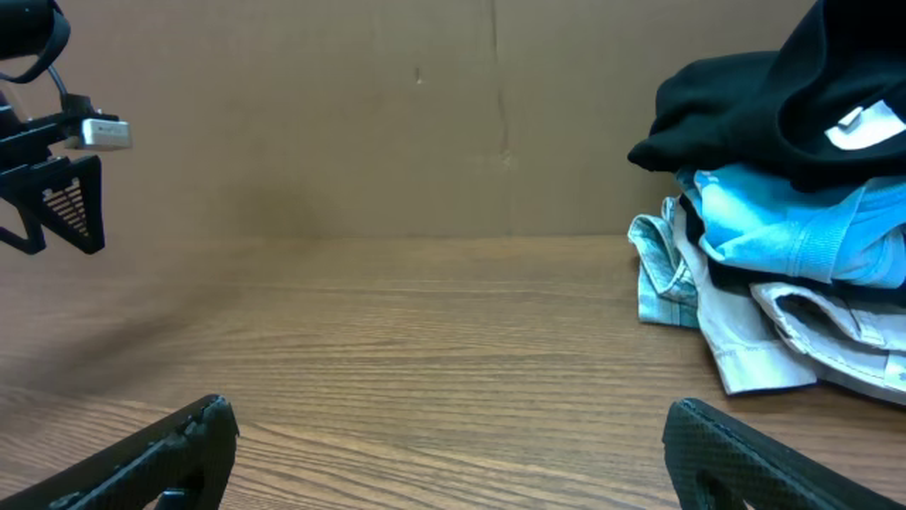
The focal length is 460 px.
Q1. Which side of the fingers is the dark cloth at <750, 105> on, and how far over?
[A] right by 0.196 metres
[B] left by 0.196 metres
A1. [A]

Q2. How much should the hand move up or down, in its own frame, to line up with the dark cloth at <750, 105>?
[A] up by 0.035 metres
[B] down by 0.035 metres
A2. [A]

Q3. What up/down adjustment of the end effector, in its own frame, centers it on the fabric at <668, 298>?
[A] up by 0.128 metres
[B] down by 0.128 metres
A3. [B]

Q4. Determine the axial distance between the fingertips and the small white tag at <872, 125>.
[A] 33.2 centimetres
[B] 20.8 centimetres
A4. [B]

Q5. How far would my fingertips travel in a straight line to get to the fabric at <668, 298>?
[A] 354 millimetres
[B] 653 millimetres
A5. [A]

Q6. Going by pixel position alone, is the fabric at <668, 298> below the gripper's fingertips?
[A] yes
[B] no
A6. [B]

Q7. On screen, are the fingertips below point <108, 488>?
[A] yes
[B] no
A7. [B]

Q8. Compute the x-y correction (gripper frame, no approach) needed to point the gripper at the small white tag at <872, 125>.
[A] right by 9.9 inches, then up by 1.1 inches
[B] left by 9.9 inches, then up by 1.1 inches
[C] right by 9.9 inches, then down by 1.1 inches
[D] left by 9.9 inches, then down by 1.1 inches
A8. [A]

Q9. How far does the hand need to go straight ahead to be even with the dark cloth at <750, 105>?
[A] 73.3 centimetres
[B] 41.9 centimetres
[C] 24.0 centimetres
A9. [C]

